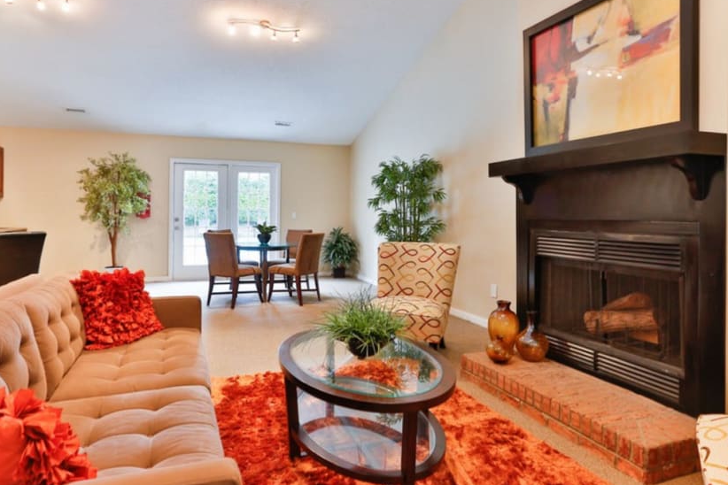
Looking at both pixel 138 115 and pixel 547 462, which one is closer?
pixel 547 462

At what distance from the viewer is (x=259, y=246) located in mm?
5622

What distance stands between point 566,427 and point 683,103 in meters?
1.64

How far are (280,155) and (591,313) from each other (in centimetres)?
623

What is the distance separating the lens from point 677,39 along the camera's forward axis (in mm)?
2064

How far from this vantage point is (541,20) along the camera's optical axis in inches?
115

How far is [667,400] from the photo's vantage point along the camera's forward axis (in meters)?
2.16

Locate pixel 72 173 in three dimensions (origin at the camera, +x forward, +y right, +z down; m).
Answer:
(6.78, -4.46, -1.06)

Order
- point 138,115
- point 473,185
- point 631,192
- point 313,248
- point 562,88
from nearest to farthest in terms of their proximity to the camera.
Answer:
point 631,192, point 562,88, point 473,185, point 313,248, point 138,115

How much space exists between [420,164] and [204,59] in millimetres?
2831

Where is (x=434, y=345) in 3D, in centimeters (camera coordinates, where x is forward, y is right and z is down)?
(357, 57, 84)

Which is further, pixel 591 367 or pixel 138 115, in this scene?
pixel 138 115

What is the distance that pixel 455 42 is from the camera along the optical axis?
15.4ft

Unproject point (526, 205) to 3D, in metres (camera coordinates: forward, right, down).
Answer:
(3.07, 1.15, -0.26)

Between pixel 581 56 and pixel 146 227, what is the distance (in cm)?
667

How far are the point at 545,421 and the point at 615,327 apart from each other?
74 cm

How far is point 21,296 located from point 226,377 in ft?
4.74

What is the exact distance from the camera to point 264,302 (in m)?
5.56

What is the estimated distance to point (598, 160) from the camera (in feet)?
7.51

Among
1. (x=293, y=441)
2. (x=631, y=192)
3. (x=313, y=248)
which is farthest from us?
(x=313, y=248)

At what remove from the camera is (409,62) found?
560 centimetres

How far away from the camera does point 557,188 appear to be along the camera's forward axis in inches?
111

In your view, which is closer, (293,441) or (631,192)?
(293,441)
